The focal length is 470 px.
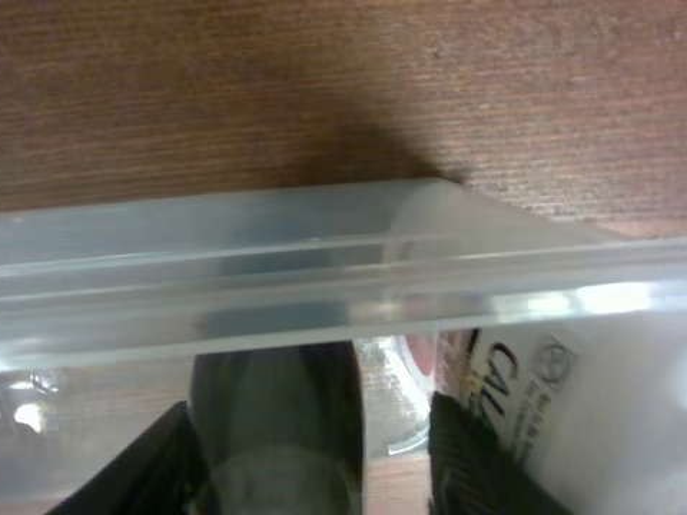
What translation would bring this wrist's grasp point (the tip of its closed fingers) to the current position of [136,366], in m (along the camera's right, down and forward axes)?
(-0.062, 0.004, 0.062)

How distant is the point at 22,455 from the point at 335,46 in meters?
0.182

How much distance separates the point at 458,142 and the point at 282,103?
2.17 inches

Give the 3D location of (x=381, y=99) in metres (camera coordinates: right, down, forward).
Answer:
(0.011, -0.047, 0.138)

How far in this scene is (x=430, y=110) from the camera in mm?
142

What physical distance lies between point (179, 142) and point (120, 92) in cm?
2.1

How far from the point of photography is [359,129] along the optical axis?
0.140 metres

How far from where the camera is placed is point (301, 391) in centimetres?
7.7

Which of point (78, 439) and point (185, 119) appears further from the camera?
point (78, 439)

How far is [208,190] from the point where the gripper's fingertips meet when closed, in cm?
7.8

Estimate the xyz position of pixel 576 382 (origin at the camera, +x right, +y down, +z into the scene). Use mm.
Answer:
(32, 17, 68)

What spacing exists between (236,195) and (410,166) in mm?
54

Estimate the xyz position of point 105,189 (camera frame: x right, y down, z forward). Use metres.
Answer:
(-0.072, -0.021, 0.134)

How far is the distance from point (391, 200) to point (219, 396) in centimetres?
8.1

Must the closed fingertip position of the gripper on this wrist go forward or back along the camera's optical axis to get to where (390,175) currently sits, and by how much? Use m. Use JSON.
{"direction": "forward", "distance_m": 0.052}

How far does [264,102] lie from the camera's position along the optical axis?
13.3 centimetres

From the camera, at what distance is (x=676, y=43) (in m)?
0.147

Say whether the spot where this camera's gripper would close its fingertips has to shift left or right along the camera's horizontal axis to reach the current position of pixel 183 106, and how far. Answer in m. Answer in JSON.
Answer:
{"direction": "left", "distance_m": 0.036}

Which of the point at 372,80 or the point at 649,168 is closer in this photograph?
the point at 372,80

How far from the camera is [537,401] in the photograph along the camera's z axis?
7.4 cm

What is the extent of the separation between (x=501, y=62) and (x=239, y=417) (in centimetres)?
12.3

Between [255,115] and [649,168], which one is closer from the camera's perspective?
[255,115]

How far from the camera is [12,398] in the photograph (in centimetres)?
15.3

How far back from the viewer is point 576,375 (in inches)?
2.67

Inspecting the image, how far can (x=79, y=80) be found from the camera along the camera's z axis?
12.3 cm
